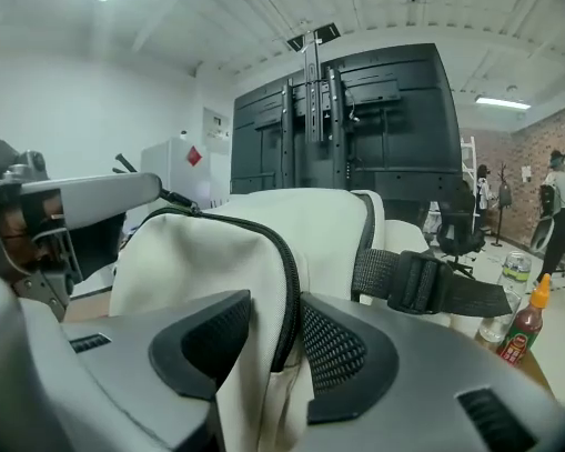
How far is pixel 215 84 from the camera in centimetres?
184.8

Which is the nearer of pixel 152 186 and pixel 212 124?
pixel 152 186

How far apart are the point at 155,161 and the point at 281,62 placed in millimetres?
2103

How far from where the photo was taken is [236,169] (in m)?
1.031

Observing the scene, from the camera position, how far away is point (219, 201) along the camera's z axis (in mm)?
2237

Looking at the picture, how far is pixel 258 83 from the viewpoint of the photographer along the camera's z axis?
1957 mm

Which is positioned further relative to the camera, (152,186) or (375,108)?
(375,108)

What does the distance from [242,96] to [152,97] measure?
1442 mm

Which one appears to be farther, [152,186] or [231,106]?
[231,106]

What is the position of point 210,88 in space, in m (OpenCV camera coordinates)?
(-1.018, -1.932, 1.793)

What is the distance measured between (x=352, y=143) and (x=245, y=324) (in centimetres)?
72.3

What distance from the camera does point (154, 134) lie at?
4.808 ft

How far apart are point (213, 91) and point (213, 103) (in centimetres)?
20.5

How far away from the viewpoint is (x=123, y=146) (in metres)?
1.212

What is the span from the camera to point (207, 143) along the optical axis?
6.365 feet

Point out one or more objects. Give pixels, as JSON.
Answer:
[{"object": "white bag", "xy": [199, 258]}]

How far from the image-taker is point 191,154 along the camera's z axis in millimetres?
1399

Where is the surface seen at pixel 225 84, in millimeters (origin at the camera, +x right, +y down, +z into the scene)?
(-869, -2164, 1984)
